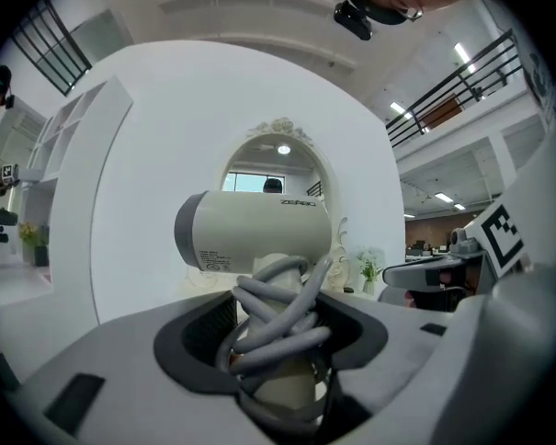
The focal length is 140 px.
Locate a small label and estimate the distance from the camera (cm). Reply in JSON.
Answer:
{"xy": [212, 257], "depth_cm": 10.3}

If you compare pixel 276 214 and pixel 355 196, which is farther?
pixel 355 196

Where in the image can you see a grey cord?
(278, 314)

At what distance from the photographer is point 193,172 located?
19.26 inches

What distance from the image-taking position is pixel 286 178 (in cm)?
59.5

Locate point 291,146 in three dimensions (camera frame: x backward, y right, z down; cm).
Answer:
(-59.9, 6.6, -35.4)

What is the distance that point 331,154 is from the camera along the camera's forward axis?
635 millimetres

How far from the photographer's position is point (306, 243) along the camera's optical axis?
0.106 meters

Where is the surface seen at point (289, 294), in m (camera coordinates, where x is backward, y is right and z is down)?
(-0.086, 0.008, 0.048)

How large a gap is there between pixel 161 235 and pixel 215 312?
1.822 feet

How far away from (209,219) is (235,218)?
0.069 feet

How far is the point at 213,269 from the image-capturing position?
10.9 cm

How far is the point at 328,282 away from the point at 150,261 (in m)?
0.741

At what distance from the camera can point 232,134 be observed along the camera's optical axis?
53.4cm

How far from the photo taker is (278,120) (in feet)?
1.777

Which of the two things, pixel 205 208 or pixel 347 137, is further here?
pixel 347 137

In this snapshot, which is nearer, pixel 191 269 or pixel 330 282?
pixel 191 269

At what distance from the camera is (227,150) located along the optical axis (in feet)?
1.636

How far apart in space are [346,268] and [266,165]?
1.869 ft
